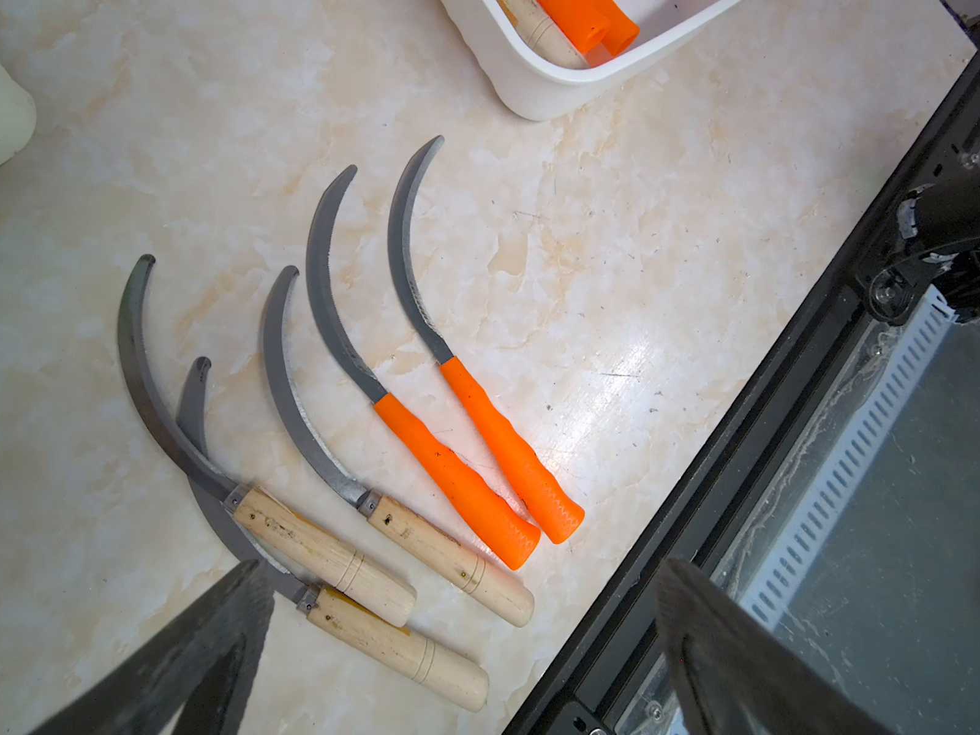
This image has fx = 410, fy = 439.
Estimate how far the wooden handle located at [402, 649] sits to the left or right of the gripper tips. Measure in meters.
left: 0.035

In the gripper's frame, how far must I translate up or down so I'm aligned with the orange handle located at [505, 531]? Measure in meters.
down: 0.142

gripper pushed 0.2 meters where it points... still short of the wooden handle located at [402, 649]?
No

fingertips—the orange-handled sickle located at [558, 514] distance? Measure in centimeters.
21.3

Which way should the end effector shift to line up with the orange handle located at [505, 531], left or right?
right

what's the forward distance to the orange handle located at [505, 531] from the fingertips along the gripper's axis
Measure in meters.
0.137

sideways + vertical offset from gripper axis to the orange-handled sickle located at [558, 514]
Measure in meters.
right: 0.070 and down: 0.138

